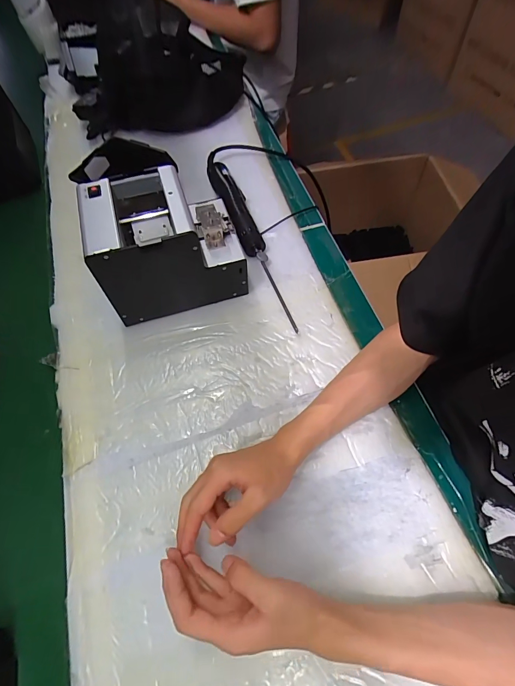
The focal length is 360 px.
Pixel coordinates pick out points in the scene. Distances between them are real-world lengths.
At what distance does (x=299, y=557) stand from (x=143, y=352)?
0.306m

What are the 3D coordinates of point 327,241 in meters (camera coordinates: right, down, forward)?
(0.114, -0.167, 0.584)

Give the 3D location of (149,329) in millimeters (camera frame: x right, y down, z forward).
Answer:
(-150, -19, 497)

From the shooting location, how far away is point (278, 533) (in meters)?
0.372

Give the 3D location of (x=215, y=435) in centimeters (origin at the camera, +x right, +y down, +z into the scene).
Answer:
(-5.0, 11.0, 42.3)

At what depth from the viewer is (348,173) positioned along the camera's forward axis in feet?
3.771

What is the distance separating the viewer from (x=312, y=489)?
39.3 centimetres

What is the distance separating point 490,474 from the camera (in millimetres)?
350

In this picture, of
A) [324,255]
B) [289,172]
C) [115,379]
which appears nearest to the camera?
[115,379]

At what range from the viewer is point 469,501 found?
386 millimetres

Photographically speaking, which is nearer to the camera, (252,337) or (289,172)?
(252,337)

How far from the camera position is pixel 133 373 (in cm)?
46.5

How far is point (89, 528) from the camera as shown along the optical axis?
14.87 inches

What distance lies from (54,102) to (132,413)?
0.755 meters

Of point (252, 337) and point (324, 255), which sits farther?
point (324, 255)

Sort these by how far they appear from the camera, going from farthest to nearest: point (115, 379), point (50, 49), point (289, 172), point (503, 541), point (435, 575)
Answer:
1. point (50, 49)
2. point (289, 172)
3. point (115, 379)
4. point (435, 575)
5. point (503, 541)

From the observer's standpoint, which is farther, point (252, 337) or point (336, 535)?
point (252, 337)

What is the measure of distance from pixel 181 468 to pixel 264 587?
0.161 m

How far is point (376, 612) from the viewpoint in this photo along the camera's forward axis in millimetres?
300

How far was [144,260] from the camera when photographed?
40.9 cm

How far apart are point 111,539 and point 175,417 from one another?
0.140 meters

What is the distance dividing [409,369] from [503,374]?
0.120 m

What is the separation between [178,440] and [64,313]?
260 millimetres
